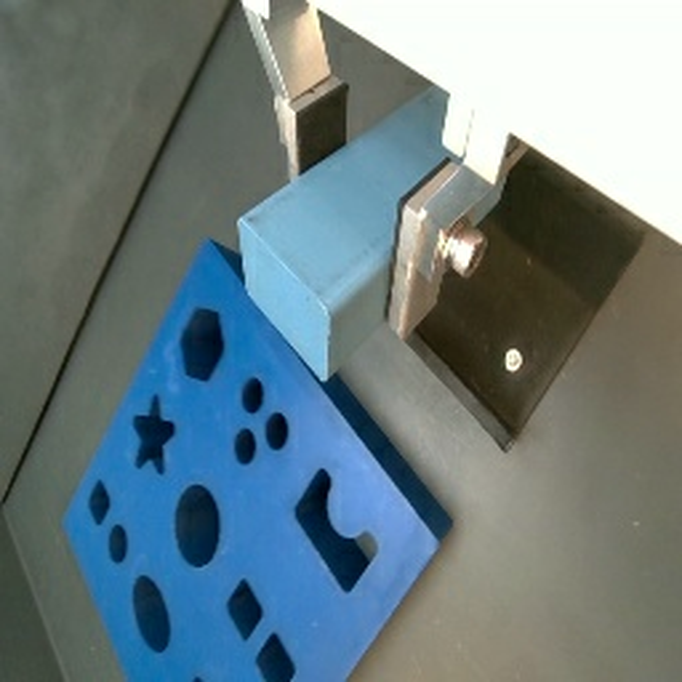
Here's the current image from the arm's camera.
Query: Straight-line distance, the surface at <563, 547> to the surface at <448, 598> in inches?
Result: 2.9 in or so.
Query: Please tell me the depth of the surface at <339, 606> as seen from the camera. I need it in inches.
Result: Close to 9.7 in.
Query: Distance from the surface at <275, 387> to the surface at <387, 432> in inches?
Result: Straight line: 3.2 in.
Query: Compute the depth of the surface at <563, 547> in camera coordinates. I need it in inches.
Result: The camera is 9.6 in from the surface at <563, 547>.
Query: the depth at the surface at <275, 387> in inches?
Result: Roughly 10.9 in from the viewpoint.
